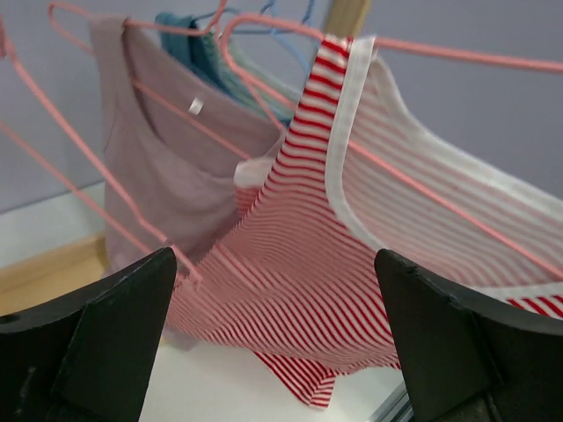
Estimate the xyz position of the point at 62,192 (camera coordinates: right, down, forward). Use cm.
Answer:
(-46.8, -4.7, 72.3)

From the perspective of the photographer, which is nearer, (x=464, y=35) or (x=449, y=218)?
(x=449, y=218)

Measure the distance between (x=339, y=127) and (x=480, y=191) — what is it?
0.102m

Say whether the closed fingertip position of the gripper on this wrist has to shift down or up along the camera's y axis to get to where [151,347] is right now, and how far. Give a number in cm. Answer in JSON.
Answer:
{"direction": "down", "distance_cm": 2.8}

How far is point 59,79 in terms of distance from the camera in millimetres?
559

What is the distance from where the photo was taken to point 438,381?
0.307 ft

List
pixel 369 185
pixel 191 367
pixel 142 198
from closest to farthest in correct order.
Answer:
pixel 369 185, pixel 142 198, pixel 191 367

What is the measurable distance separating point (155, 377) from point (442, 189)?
1.740 ft

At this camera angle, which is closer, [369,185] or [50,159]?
[369,185]

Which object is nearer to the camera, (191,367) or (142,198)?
(142,198)

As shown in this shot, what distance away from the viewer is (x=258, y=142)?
0.396 metres

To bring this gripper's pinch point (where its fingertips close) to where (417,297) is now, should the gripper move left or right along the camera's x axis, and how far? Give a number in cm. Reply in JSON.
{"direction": "right", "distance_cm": 4.4}

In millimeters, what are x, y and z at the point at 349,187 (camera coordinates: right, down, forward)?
(47, -19, 243)

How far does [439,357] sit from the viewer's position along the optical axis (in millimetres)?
93

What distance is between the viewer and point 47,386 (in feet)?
0.221

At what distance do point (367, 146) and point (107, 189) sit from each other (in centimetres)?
43.2

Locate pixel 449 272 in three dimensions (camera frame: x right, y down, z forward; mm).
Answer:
(125, 44, 255)

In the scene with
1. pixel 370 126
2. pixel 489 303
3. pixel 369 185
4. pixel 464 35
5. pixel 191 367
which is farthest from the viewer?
pixel 464 35

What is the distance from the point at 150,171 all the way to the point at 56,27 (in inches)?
10.38

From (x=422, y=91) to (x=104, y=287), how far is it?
0.782 metres

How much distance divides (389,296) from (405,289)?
0.061ft

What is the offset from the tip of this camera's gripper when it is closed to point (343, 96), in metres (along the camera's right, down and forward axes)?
(0.037, -0.088, 0.049)

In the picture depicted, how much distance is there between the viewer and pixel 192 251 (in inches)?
22.82

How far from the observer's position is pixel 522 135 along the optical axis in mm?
623

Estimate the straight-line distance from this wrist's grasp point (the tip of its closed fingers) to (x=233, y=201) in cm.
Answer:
31.9

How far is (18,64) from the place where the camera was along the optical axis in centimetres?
50.8

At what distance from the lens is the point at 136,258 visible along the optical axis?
0.606 metres
